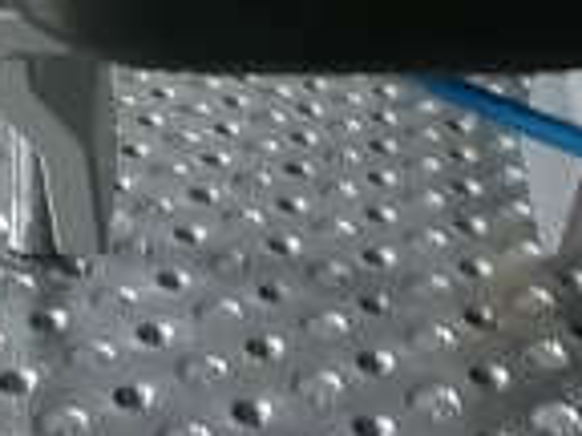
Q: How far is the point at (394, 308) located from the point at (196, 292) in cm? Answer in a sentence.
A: The distance from the point at (394, 308) to the point at (196, 292) is 4 cm.
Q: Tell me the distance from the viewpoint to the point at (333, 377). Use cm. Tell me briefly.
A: The depth at the point at (333, 377) is 22 cm.
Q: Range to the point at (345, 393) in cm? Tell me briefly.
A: The depth of the point at (345, 393) is 21 cm.
